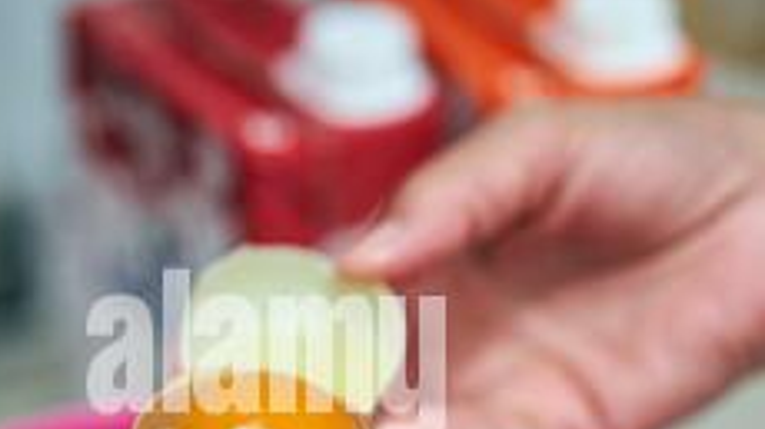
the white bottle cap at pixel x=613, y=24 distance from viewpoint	56 centimetres
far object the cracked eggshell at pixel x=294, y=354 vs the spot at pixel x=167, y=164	the spot at pixel x=167, y=164
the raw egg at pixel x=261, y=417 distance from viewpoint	42 centimetres
